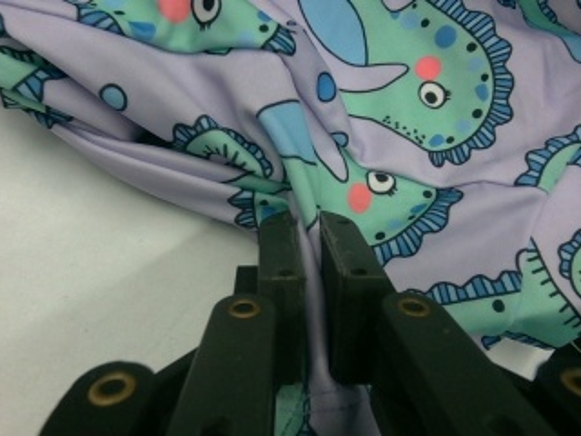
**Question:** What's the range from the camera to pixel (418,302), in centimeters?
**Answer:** 7.2 cm.

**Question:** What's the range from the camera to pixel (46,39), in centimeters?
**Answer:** 8.5 cm.

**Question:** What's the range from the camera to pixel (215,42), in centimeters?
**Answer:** 9.7 cm.

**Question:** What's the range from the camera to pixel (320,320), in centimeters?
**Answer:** 8.8 cm.

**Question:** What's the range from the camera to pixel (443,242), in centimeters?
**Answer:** 10.5 cm.

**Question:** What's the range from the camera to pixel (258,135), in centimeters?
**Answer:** 9.5 cm.

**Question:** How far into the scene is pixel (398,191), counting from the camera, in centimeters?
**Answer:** 10.9 cm.

